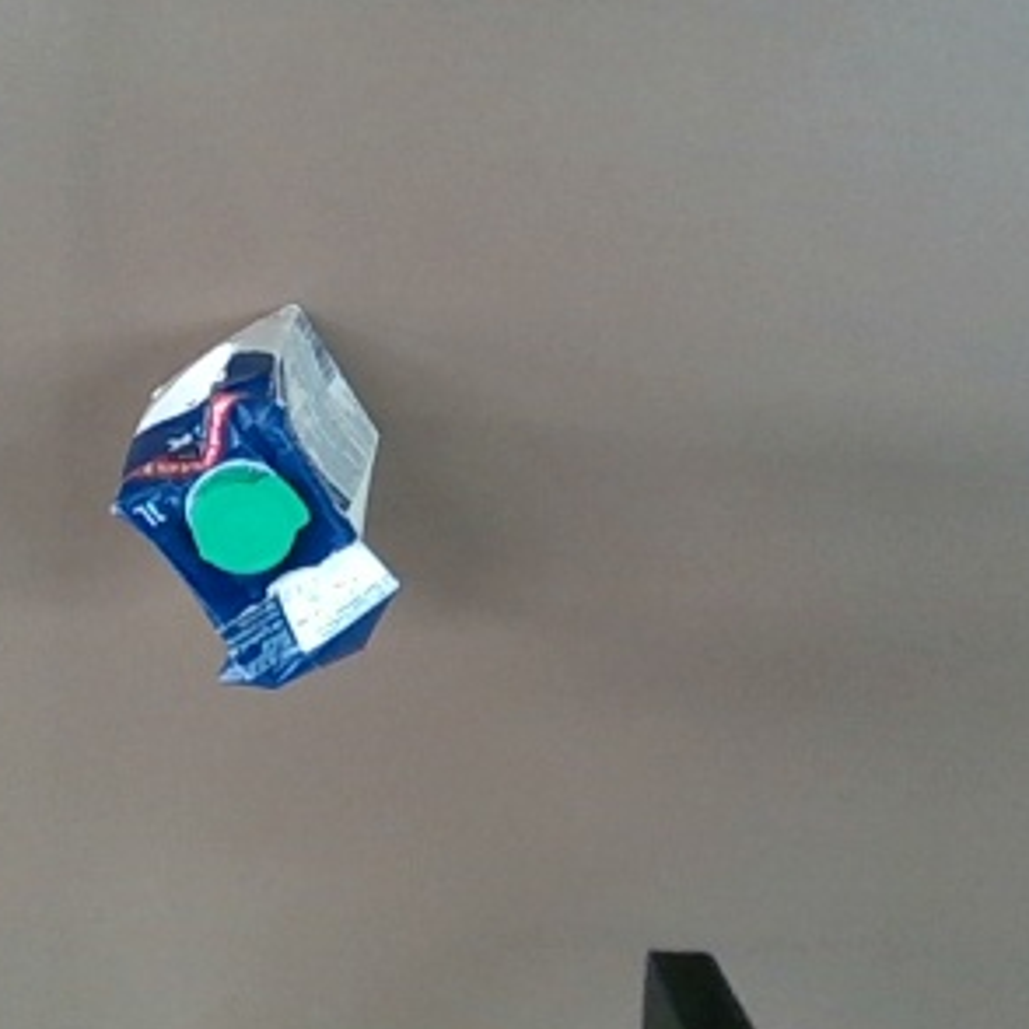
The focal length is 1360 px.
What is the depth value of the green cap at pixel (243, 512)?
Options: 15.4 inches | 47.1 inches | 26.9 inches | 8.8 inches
15.4 inches
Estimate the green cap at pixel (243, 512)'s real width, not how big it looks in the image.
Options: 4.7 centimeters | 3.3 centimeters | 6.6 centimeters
3.3 centimeters
